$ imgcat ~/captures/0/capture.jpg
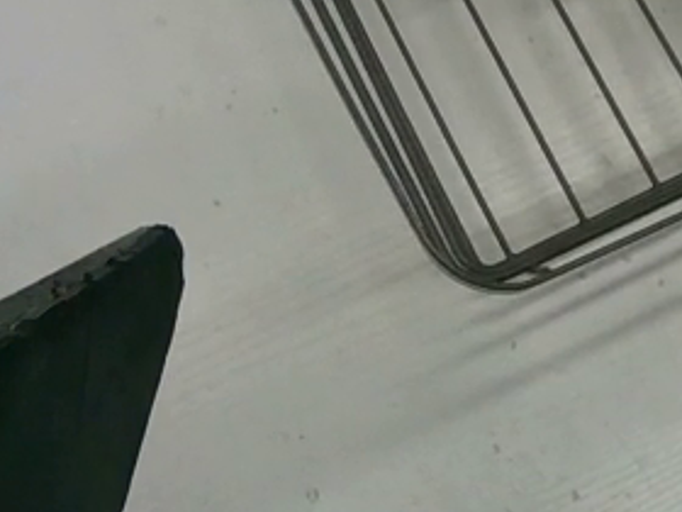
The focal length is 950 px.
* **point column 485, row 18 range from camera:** 0.364 m.
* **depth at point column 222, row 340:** 0.356 m.
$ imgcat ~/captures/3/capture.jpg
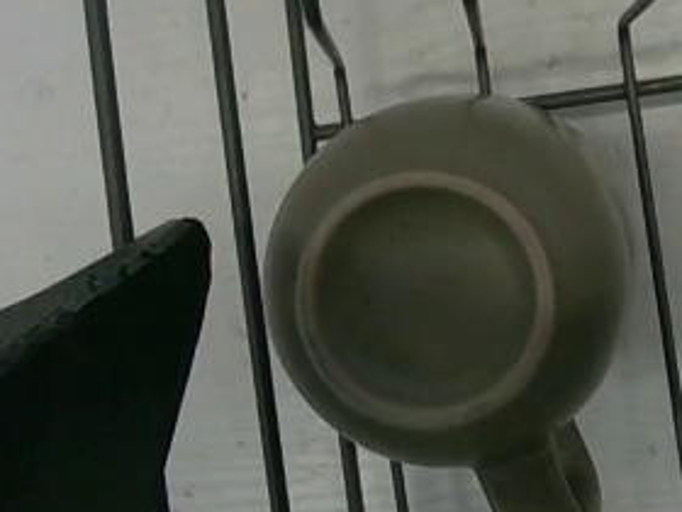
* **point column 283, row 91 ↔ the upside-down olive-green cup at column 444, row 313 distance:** 0.103 m.
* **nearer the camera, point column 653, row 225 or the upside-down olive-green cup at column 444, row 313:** The upside-down olive-green cup at column 444, row 313.
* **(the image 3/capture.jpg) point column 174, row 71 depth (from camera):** 0.242 m.
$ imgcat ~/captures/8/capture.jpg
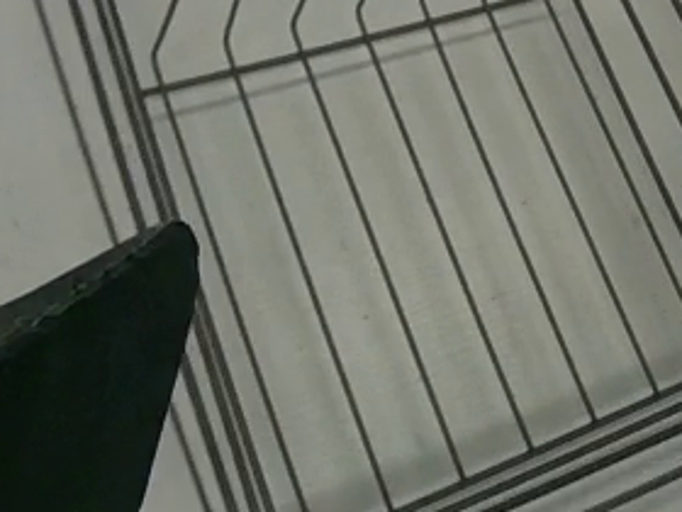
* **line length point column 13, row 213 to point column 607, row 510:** 0.273 m.
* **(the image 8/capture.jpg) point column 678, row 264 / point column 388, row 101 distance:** 0.156 m.
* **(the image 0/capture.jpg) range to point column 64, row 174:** 0.371 m.
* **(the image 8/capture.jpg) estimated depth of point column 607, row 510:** 0.402 m.
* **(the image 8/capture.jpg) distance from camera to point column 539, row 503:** 0.400 m.
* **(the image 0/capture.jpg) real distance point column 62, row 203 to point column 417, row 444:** 0.157 m.
